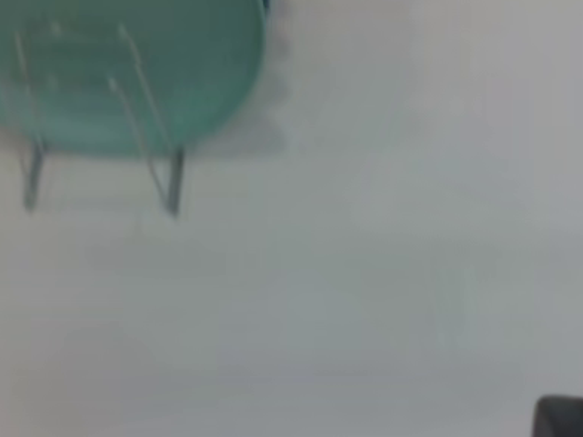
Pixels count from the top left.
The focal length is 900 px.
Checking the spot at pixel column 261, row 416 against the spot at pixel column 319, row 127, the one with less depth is the spot at pixel column 261, row 416.
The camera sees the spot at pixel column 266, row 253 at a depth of 51 cm.
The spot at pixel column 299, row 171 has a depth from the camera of 54 cm.
